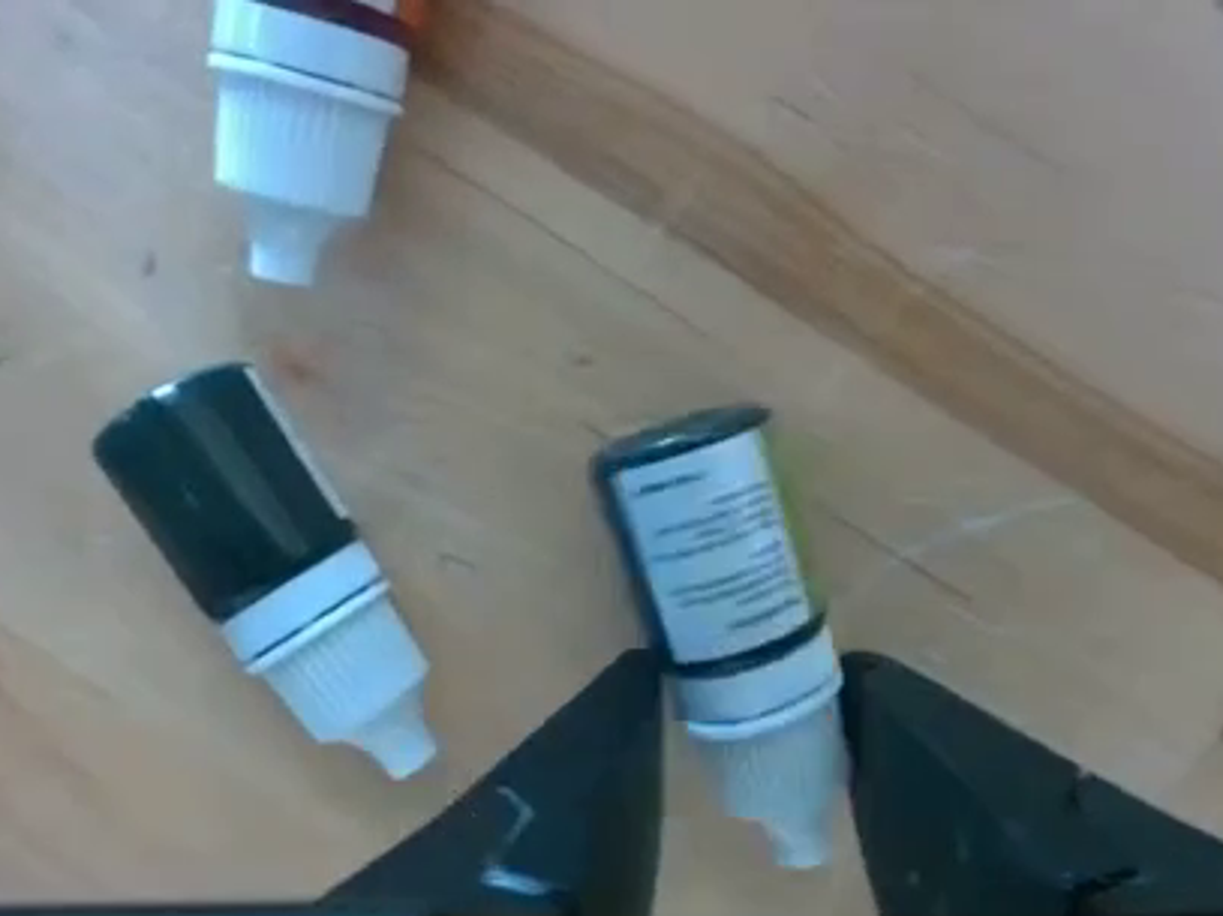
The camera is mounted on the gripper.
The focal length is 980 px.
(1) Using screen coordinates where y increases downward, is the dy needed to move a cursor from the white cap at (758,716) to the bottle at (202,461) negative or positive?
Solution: negative
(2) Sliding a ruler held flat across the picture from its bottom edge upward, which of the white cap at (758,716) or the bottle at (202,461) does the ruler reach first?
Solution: the white cap
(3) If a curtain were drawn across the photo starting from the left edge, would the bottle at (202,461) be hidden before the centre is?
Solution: yes
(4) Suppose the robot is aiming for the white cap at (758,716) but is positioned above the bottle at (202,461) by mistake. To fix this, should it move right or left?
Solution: right
